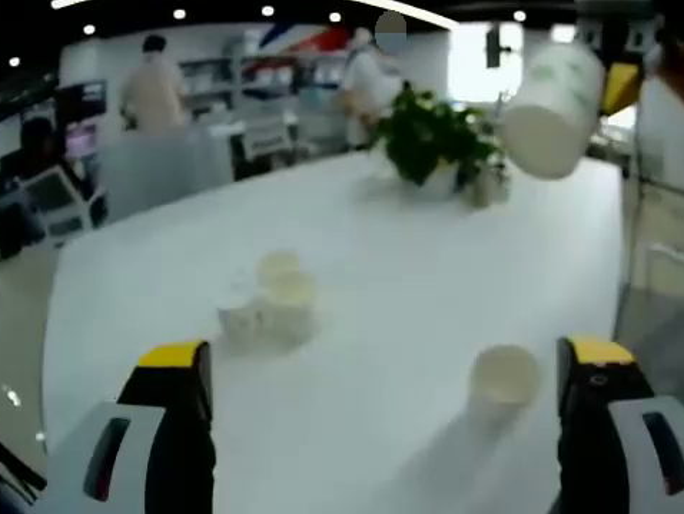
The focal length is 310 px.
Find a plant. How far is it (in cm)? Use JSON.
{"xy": [428, 133], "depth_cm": 74.7}
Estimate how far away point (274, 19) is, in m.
4.663
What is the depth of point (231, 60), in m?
4.341
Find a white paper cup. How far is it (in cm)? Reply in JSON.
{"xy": [505, 377], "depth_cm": 23.8}
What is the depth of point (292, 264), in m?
0.446
